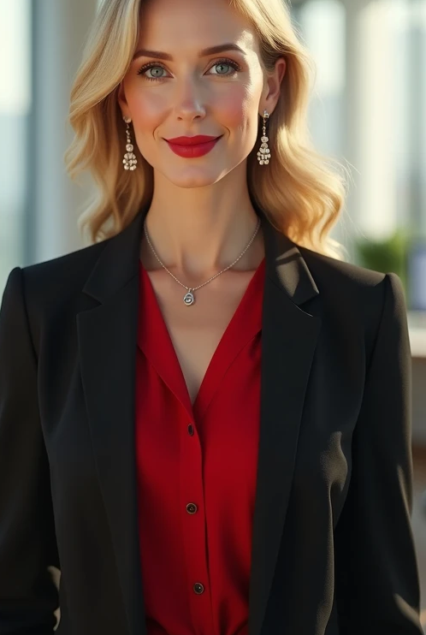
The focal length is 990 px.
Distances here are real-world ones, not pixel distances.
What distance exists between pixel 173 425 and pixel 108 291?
0.22m

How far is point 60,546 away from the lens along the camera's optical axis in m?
1.37

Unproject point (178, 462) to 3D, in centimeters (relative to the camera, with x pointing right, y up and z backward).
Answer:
(-5, -20, -137)

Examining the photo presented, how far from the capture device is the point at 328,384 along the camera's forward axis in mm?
1384

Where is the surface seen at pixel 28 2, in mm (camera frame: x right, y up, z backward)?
(-1119, 1909, -5915)

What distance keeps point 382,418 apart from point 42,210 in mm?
4923

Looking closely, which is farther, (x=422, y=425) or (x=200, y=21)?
(x=422, y=425)

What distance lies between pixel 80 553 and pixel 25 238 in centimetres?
497

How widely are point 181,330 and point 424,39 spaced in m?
6.56

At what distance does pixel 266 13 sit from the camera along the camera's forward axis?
4.71 feet

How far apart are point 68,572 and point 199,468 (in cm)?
23

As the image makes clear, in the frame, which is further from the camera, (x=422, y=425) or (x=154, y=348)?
(x=422, y=425)

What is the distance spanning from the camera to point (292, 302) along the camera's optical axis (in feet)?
4.71

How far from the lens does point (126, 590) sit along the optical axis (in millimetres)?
1311

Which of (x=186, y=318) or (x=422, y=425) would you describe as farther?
(x=422, y=425)

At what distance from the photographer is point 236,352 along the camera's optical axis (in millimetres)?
1439

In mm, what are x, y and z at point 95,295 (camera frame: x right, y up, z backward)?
(-172, 32, -1444)

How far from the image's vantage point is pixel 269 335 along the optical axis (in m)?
1.41

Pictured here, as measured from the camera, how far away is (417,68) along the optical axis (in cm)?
751

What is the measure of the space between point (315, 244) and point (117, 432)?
1.67ft

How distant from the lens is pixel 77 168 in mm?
1646
